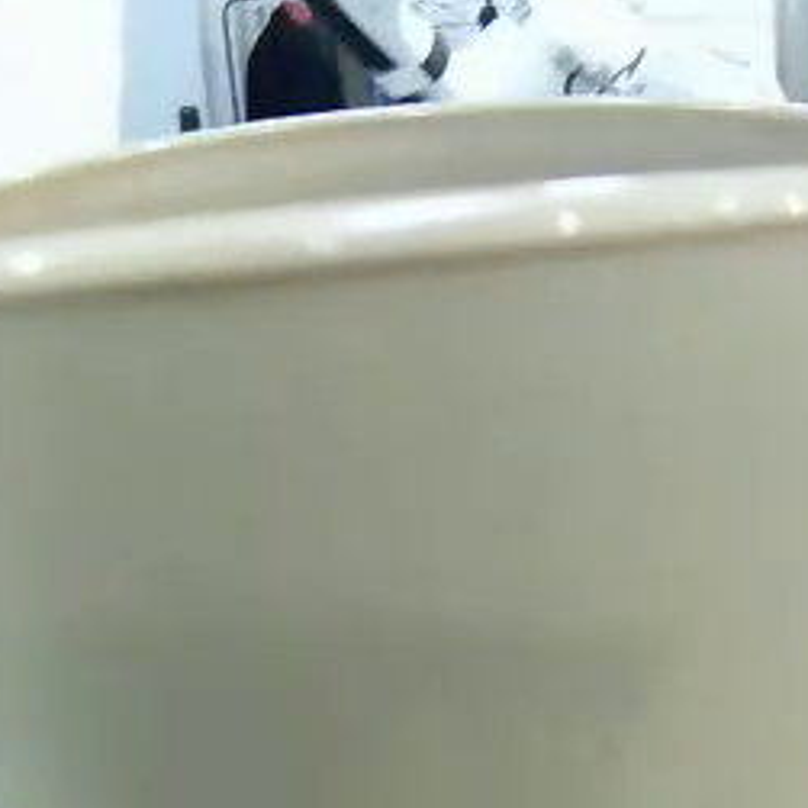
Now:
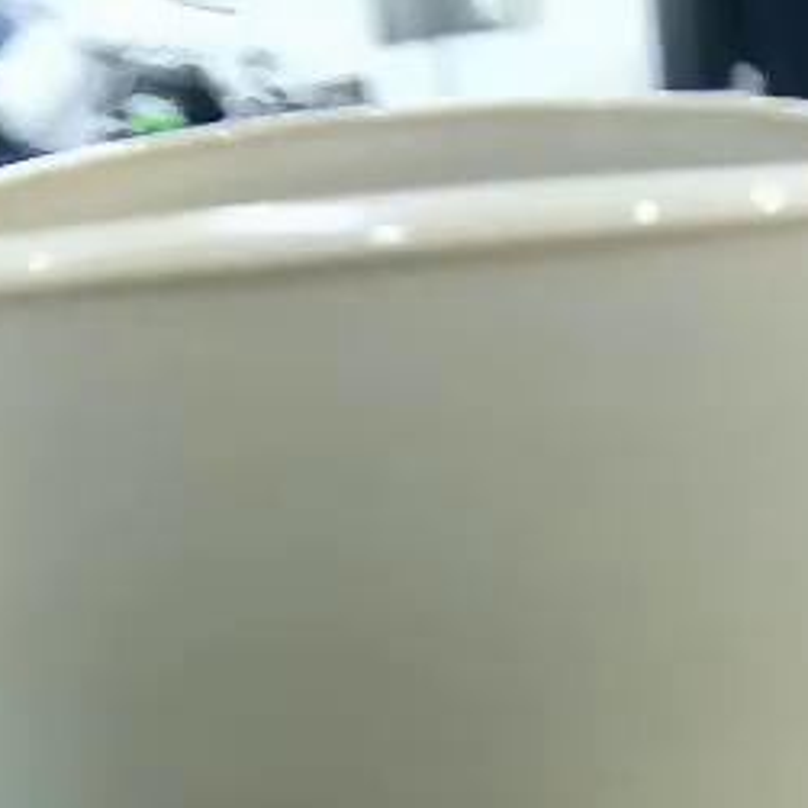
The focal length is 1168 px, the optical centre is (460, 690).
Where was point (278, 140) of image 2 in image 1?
on the gripper
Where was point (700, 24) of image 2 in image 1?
out of view
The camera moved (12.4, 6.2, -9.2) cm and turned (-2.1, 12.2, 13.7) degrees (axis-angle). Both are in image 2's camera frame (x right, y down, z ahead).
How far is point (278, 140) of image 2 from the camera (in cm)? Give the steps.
Match in image 1: it moves with the camera, so can't triangulate
Depth: about 10.7 cm
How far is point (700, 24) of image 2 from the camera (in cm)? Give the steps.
Match in image 1: out of view, so can't triangulate
Depth: about 398.4 cm
